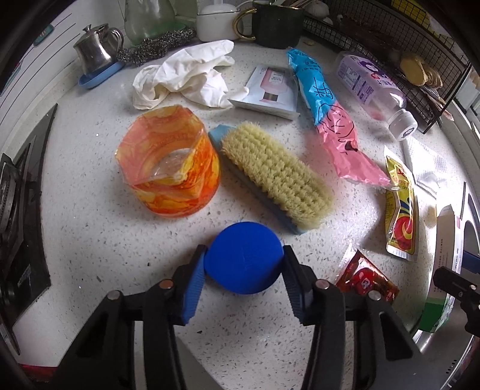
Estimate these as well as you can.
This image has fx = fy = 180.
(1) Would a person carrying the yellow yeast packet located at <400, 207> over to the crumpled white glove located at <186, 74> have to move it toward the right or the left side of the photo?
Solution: left
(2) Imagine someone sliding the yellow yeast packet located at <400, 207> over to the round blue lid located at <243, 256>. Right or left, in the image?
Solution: left
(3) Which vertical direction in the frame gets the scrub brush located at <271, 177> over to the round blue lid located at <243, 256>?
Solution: down
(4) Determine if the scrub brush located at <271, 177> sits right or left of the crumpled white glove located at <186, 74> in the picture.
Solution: right
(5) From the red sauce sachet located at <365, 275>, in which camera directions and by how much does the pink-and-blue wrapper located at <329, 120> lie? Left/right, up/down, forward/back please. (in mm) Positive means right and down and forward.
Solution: (-12, -132, +38)
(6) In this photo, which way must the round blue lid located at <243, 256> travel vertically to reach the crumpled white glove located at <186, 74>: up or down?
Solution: up
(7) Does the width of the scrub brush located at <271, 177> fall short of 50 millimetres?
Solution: yes
